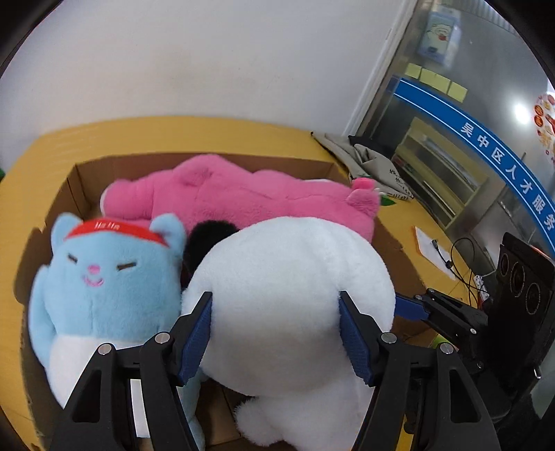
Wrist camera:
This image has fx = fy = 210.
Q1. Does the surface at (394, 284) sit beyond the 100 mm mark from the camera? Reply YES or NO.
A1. YES.

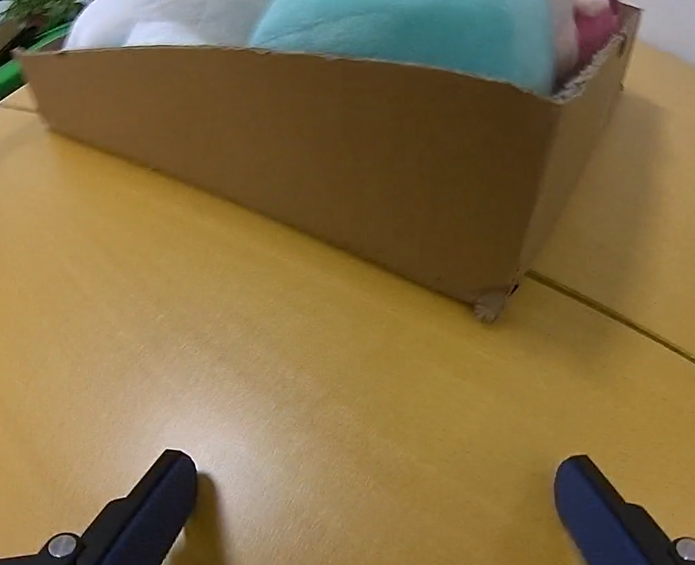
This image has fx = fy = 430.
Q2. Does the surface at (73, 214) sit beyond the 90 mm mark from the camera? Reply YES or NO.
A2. YES.

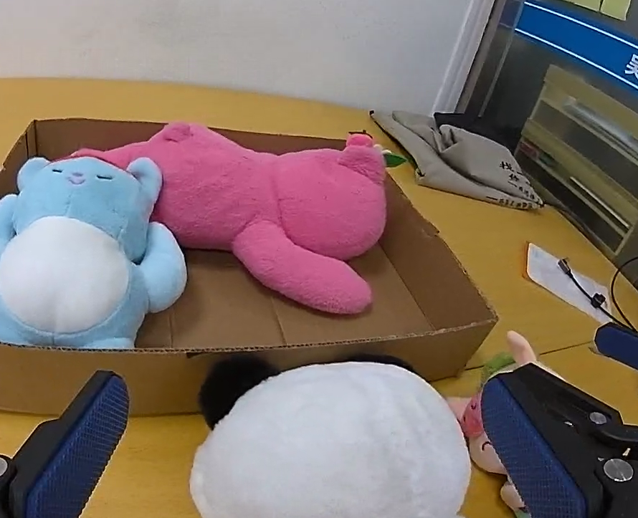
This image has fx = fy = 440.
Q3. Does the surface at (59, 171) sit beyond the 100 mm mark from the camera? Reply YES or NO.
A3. YES.

